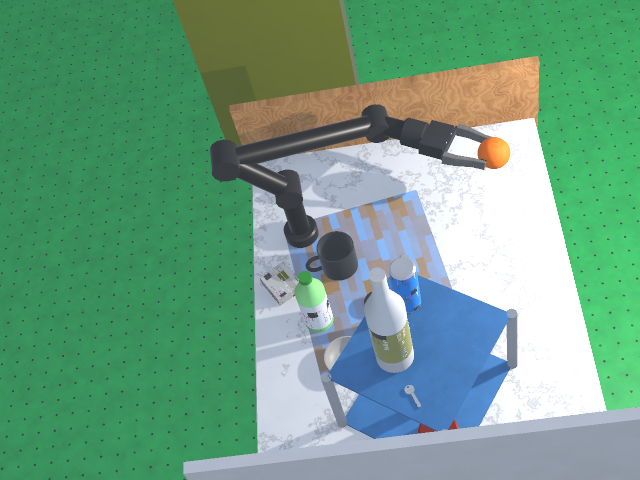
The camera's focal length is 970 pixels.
Q: What's the mug's width? (Unit: m) Format: JSON
A: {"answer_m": 0.10}
